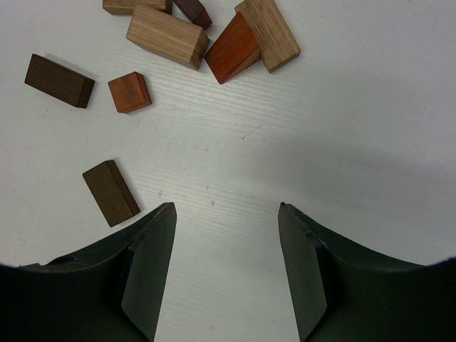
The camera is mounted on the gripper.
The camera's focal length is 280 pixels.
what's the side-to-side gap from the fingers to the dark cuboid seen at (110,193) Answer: About 11.0 centimetres to the left, I think.
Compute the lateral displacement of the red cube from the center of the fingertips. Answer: Maybe 8.6 centimetres to the left.
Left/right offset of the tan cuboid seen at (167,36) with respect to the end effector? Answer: Close to 4.7 centimetres to the left.
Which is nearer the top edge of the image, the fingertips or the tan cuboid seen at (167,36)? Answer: The tan cuboid seen at (167,36) is closer to the top edge than the fingertips.
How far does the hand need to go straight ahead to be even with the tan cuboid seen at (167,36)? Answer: Close to 14.4 centimetres.
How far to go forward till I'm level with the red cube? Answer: Around 13.3 centimetres to go.
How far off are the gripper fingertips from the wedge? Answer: The fingertips are 13.6 centimetres from the wedge.
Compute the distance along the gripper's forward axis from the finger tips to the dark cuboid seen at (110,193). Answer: Around 7.6 centimetres to go.
